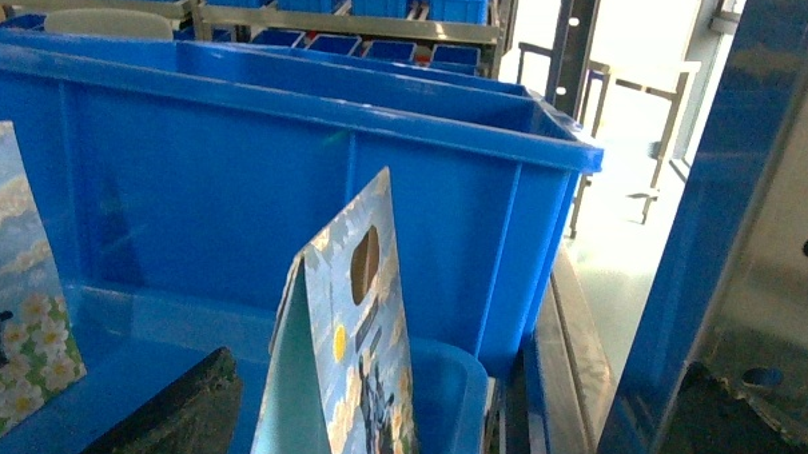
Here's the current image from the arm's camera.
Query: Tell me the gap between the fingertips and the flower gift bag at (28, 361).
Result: 29.7 cm
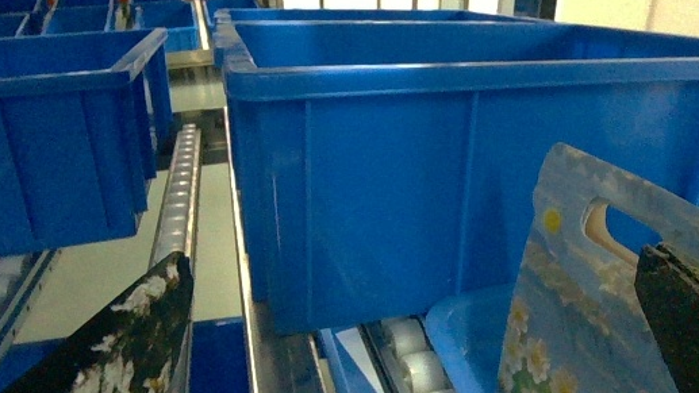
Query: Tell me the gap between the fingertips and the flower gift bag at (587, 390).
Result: 17.9 cm
